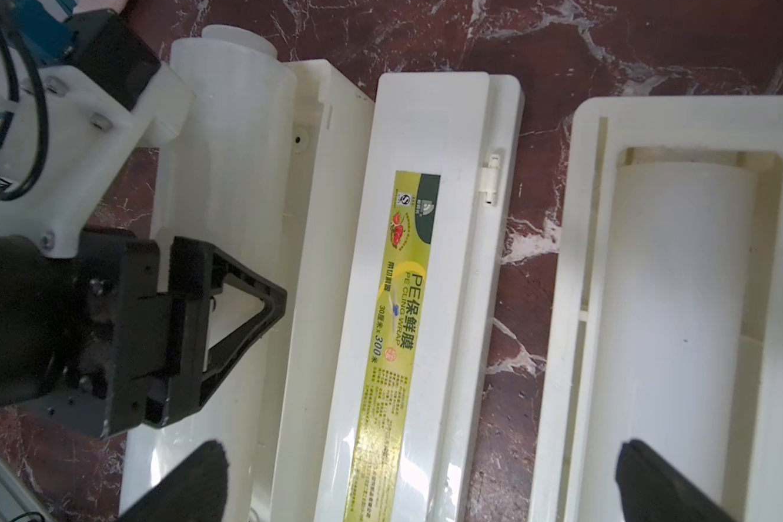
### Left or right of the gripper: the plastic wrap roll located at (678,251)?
Should be right.

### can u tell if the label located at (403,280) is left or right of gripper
The label located at (403,280)? left.

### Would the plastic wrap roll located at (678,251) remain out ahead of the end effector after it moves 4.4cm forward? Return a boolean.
true

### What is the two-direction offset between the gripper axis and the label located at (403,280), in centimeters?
Move the gripper 1.2cm left and 4.2cm down.

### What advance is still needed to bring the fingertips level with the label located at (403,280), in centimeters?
Looks like 14.1cm.

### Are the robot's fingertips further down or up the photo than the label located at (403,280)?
In the photo, the robot's fingertips appear further down.

